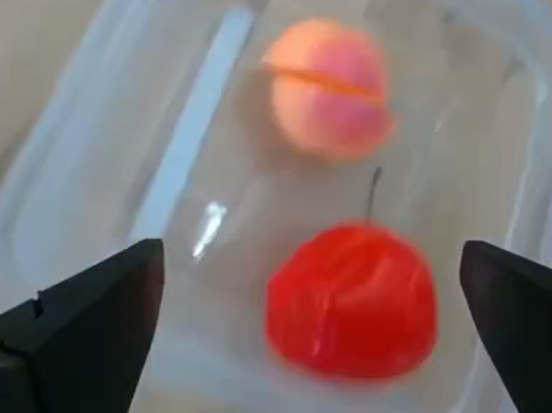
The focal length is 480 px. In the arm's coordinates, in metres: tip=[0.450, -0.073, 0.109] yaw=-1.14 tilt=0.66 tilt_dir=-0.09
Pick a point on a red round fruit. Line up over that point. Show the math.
Red round fruit: pixel (350, 321)
Spot straight below the gripper: (215, 270)
Offset right in the picture: about 0.036 m
Offset up in the picture: about -0.019 m
Picture right, in the arm's axes = (cos(yaw), sin(yaw)) = (cos(-1.14), sin(-1.14)) = (0.418, -0.909)
Picture up, in the arm's axes = (-sin(yaw), cos(yaw)) = (0.909, 0.418)
Move = offset right * picture right + offset up * picture up = 0.036 * (0.418, -0.909) + (-0.019) * (0.909, 0.418) = (-0.002, -0.041) m
Goal = tip + move = (0.450, -0.073) + (-0.002, -0.041) = (0.448, -0.114) m
Length of the move = sqrt((-0.002)^2 + (-0.041)^2) = 0.041 m
Lined up already (within 0.02 m)? 0.041 >= 0.02, so no
